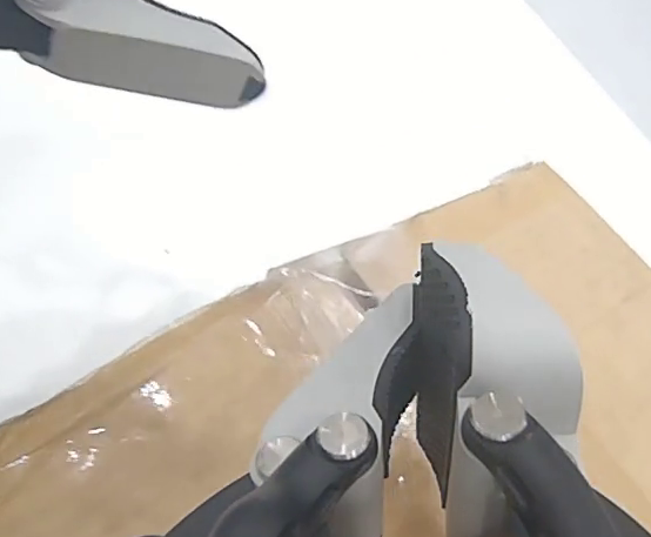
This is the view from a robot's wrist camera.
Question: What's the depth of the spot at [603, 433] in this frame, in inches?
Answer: 6.8 inches or so.

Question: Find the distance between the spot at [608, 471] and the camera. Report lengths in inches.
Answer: Approximately 6.6 inches.

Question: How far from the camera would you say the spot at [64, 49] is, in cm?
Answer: About 13.8 centimetres from the camera.

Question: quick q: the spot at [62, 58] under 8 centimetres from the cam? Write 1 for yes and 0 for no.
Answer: 0

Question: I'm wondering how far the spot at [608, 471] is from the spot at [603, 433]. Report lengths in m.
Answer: About 0.013 metres, straight-line.

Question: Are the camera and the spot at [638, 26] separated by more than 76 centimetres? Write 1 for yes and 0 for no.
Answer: 1

